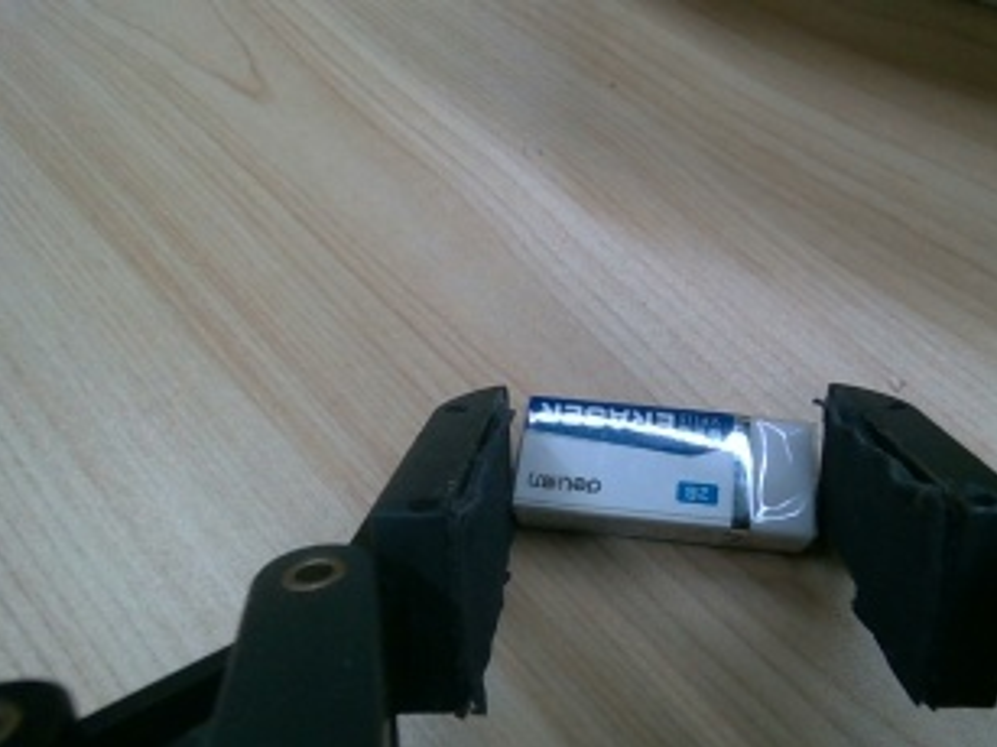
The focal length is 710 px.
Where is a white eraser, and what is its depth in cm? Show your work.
Position in the image: (651, 472)
Endpoints: (521, 459), (812, 487)
Size in the image = sqrt((812 - 521)^2 + (487 - 459)^2) = 292 px
True size: about 3.8 cm
Distance = focal length * true size / size in the image = 710 * 3.8 / 292 = 9.2 cm
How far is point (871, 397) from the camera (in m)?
0.090
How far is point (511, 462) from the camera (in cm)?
9.5
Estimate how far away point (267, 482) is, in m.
0.111
